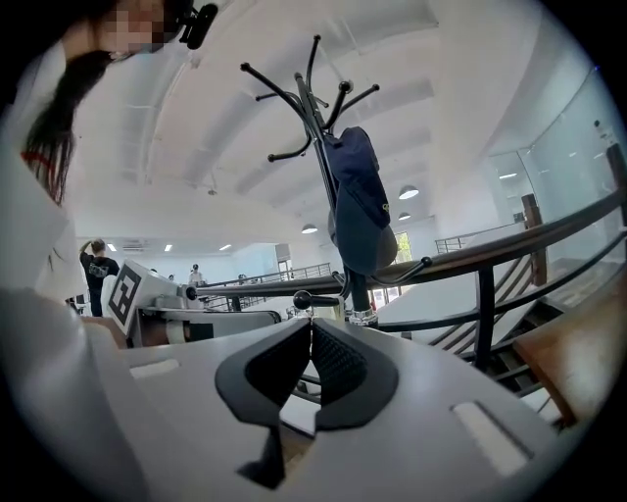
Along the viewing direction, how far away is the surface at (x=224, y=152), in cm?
251.5 cm
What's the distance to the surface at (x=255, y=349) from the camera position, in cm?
6.0 cm
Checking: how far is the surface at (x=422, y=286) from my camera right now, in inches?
64.2 in
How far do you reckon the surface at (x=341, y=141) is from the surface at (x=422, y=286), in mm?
2090 mm
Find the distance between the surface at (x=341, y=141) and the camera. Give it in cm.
22.4 cm
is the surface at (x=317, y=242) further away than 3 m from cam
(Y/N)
Y
